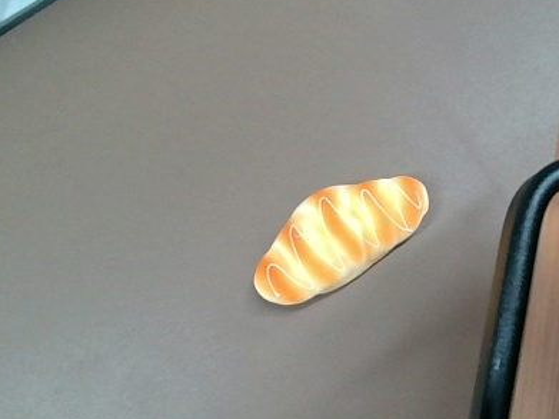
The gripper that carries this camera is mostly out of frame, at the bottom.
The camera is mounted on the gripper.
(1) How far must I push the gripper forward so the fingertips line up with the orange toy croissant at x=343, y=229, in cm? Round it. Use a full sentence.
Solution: In the pointing direction, the distance still to close between the jaws and the orange toy croissant at x=343, y=229 is 21 centimetres.
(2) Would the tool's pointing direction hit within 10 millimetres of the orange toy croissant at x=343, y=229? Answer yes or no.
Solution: No.
